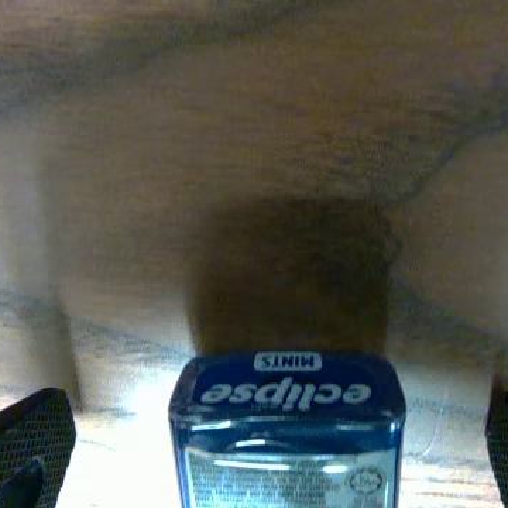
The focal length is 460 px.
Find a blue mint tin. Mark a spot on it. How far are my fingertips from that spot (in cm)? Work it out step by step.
Where the fingertips would meet: at (271, 415), depth ~ 9.5 cm
Blue mint tin: at (288, 416), depth ~ 7.3 cm
Ahead = object depth - fingertip depth = 7.3 - 9.5 = -2.2 cm
Right of the fingertips ~ 0.3 cm
Down from the fingertips ~ -0.8 cm
Total distance = sqrt(ahead**2 + right**2 + down**2) = sqrt((-2.2)**2 + 0.3**2 + (-0.8)**2) = 2.4 cm
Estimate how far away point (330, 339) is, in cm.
9.2
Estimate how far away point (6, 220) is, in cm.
8.7
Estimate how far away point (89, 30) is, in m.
0.075
